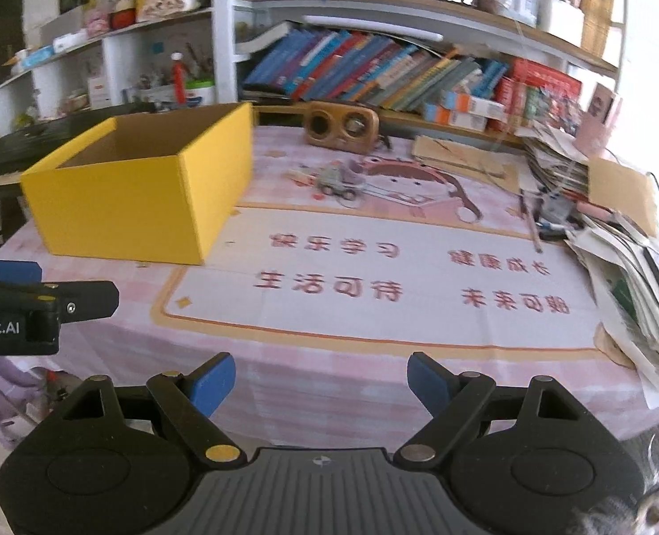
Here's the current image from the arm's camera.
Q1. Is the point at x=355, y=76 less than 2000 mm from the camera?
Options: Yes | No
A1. Yes

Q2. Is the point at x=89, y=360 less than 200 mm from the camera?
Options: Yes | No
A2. No

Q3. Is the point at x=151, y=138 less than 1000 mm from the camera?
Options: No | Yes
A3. Yes

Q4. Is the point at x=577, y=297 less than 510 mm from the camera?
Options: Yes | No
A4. Yes

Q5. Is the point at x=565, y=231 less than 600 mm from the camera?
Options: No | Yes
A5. Yes

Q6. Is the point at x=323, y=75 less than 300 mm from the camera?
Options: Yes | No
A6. No

